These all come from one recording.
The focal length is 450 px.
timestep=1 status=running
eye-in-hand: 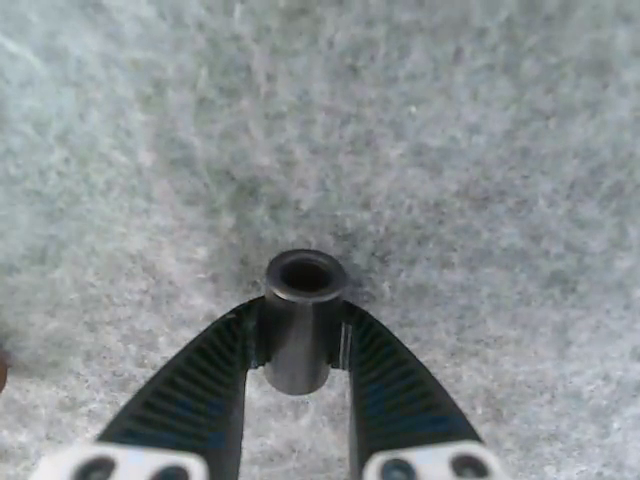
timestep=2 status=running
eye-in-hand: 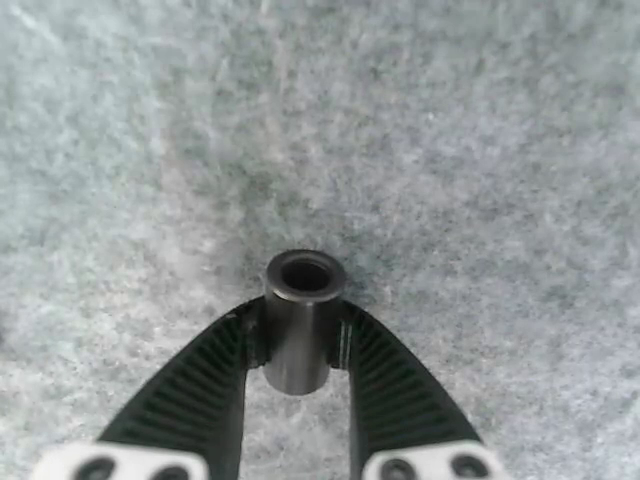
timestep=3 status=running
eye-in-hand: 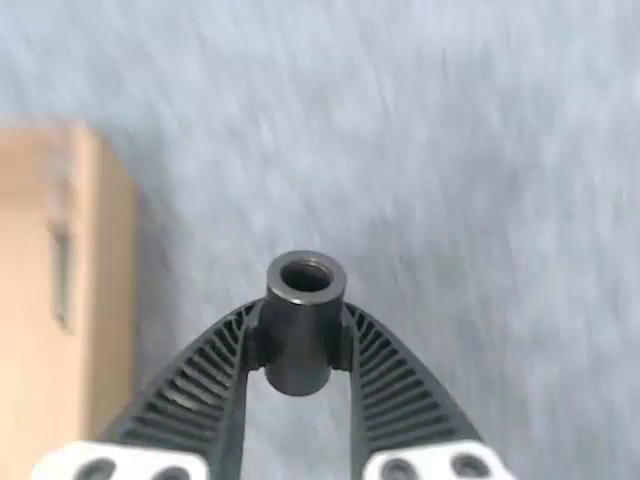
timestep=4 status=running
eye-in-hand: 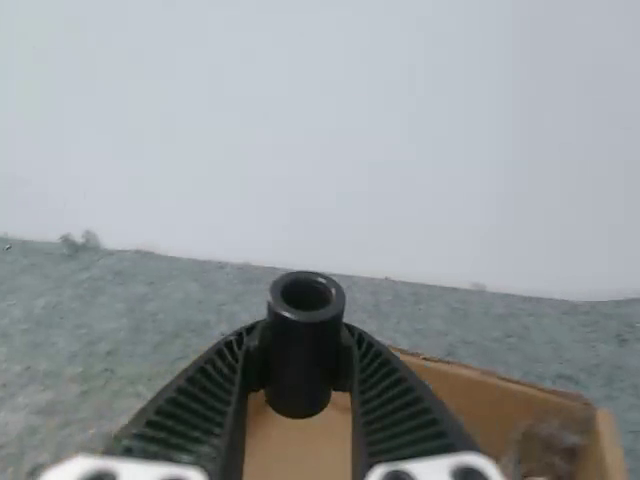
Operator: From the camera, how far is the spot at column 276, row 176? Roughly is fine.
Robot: Roughly 36 cm.
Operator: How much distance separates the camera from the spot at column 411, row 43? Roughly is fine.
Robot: Roughly 31 cm.
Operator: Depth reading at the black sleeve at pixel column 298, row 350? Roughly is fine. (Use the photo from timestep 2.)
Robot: Roughly 11 cm.
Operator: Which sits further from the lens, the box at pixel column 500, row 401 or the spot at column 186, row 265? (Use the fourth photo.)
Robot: The spot at column 186, row 265.
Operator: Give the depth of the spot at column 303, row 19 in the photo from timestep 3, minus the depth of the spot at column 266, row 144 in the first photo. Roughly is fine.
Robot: 13 cm.
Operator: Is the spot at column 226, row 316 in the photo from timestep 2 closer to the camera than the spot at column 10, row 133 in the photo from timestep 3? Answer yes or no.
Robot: Yes.
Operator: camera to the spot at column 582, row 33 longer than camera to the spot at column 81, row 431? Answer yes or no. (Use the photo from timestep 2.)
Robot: No.
